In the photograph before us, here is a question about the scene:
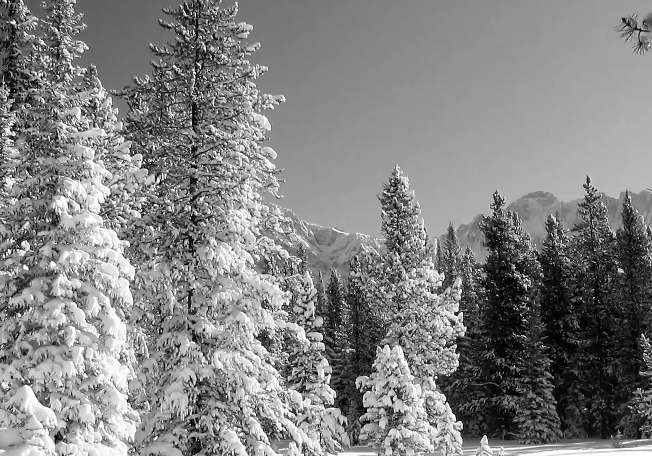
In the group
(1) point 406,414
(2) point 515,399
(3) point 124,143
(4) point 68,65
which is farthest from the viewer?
(2) point 515,399

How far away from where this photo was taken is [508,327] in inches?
1352

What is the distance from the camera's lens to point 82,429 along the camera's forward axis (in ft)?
41.4

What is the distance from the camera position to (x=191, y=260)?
15243 mm

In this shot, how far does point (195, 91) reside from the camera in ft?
53.2

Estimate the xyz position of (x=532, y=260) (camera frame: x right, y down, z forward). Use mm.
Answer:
(14327, 2271, 39272)

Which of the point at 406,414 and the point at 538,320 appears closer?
the point at 406,414

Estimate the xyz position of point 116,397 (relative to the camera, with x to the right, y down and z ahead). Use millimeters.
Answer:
(-4460, 3658, 12982)

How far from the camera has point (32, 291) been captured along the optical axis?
42.2 ft

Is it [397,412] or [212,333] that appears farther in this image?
[397,412]

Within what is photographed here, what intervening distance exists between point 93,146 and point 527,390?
2725 cm

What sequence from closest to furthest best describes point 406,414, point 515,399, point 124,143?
1. point 124,143
2. point 406,414
3. point 515,399

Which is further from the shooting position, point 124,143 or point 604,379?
point 604,379

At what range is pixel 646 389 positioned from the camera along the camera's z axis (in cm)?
2987

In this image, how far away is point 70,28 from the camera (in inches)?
625

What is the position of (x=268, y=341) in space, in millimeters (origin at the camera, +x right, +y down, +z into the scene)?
(-3592, 7343, 37980)

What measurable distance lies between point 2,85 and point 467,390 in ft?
104

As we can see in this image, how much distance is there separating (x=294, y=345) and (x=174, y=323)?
11721mm

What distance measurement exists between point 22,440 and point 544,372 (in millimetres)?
28878

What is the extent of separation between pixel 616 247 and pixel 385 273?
24531 mm

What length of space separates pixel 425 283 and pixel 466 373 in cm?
1550

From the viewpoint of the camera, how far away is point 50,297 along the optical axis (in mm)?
13225

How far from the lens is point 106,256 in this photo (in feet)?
44.3
